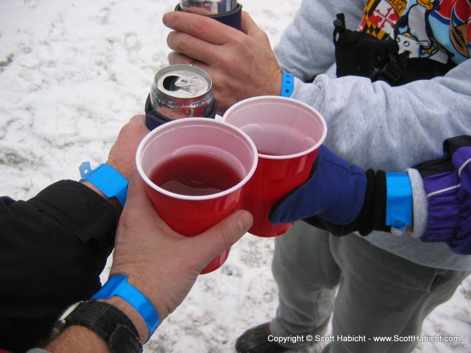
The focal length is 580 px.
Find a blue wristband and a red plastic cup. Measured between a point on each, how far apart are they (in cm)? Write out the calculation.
Blue wristband: pixel (130, 298), depth ≈ 51.9 cm
Red plastic cup: pixel (196, 174), depth ≈ 54.4 cm
Offset across the image ≈ 12.5 cm
Depth offset = 54.4 - 51.9 = 2.5 cm
Straight-line distance = √(offset across the image² + depth offset²) = √(12.5² + 2.5²) = 12.7 cm
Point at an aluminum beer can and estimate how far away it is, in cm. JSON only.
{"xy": [182, 92], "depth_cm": 55.3}
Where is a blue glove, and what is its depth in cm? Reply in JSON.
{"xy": [325, 193], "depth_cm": 60.2}
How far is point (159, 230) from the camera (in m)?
0.53
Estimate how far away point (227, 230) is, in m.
0.52
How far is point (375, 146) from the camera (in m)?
0.64
